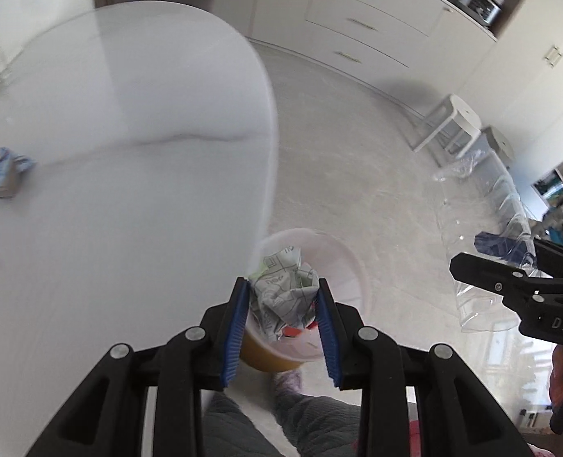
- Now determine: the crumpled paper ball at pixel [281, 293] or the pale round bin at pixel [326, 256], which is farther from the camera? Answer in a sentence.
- Measured from the camera, the farther of the crumpled paper ball at pixel [281, 293] and the pale round bin at pixel [326, 256] is the pale round bin.
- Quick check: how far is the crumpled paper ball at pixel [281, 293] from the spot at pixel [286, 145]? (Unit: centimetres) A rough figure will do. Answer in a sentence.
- The distance separating the crumpled paper ball at pixel [281, 293] and the spot at pixel [286, 145] is roughly 122 cm.
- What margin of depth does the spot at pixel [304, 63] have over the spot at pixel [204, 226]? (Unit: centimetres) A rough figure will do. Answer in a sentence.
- The additional distance from the camera to the spot at pixel [304, 63], beyond the spot at pixel [204, 226], is 138 cm.
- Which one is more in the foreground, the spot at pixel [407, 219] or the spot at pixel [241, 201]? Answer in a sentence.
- Looking at the spot at pixel [407, 219] and the spot at pixel [241, 201], what sits nearer the lens is the spot at pixel [241, 201].
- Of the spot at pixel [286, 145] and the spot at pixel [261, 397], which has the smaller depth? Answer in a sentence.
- Of the spot at pixel [286, 145] and the spot at pixel [261, 397], nearest the camera position is the spot at pixel [261, 397].
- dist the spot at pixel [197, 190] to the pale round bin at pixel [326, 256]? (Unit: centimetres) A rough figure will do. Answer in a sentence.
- The spot at pixel [197, 190] and the pale round bin at pixel [326, 256] are 36 cm apart.
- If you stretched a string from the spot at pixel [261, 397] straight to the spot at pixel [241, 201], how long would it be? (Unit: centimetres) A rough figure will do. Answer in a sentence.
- The distance separating the spot at pixel [261, 397] and the spot at pixel [241, 201] is roughly 86 cm.
